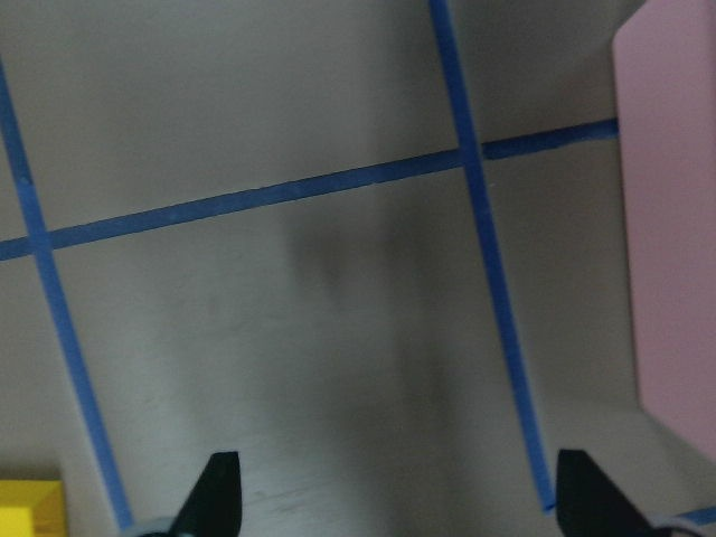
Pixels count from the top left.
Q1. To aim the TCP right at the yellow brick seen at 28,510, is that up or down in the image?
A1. down

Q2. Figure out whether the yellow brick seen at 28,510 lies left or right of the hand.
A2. left

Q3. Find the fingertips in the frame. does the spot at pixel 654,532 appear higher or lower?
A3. lower

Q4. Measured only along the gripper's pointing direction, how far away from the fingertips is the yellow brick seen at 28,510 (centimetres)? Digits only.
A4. 9.4

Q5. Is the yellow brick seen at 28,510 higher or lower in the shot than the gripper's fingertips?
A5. lower

